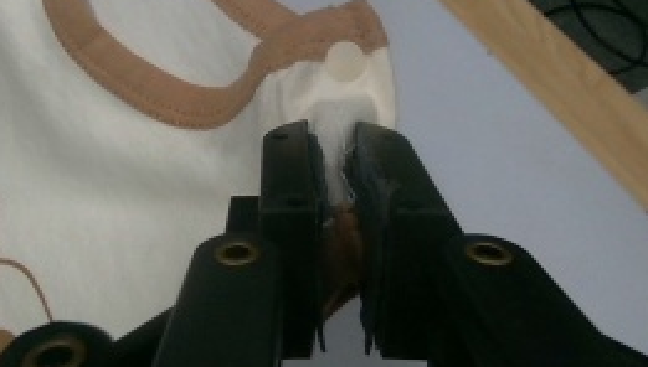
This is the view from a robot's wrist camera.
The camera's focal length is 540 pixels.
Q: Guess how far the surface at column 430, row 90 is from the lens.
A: Maybe 324 millimeters.
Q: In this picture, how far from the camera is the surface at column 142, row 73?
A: That's 159 millimeters.
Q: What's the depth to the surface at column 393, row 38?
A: Somewhere near 342 millimeters.
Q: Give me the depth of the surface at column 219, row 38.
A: Somewhere near 157 millimeters.
